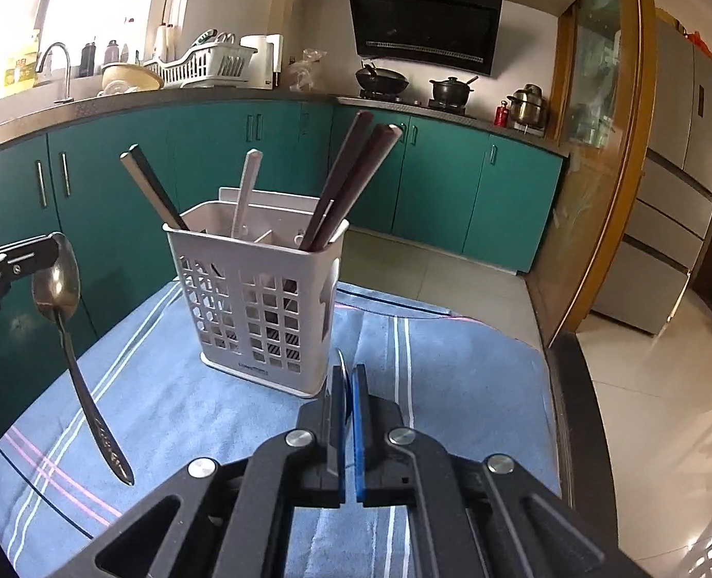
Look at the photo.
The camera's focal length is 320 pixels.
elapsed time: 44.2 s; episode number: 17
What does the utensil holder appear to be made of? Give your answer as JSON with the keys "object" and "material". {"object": "utensil holder", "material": "plastic"}
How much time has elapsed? The elapsed time is 44.2 s.
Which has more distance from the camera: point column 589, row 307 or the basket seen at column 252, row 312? Ranking the basket seen at column 252, row 312 and point column 589, row 307 by depth, the farther comes out as point column 589, row 307.
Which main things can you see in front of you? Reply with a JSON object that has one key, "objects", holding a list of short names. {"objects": ["utensil holder", "spoon", "blue cloth", "cabinets", "faucet", "dish rack", "range hood", "wok", "pots", "refrigerator"]}
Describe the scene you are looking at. You are in a kitchen, facing a surface covered with a blue striped cloth where a pale holder with grid-like openings stands with several utensils in it. A gripper at the left holds a metal spoon, and dark gripper jaws reach in from the bottom. Behind them are green cabinets with a sink, a dish rack and a stove with cookware, and a fridge stands to the right.
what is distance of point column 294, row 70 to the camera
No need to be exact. The distance between the camera and point column 294, row 70 comes out to 1.4 m.
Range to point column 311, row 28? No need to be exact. Looking through the camera, point column 311, row 28 is about 1.7 m away.
